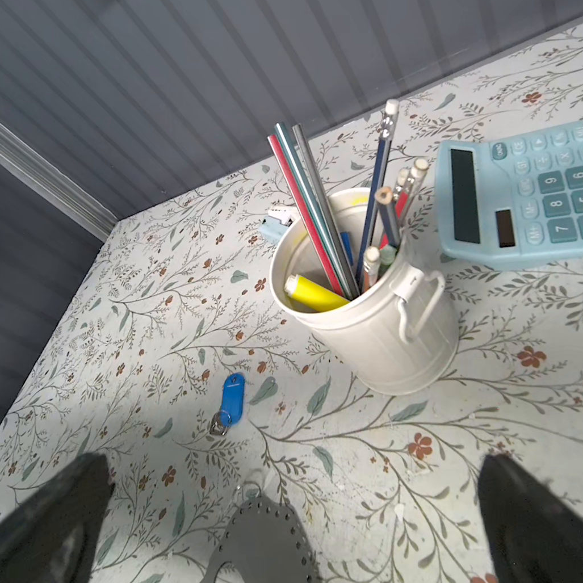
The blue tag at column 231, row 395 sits 0.293 m from the gripper's fingertips.
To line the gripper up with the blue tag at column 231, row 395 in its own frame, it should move 0.057 m left and 0.192 m down.
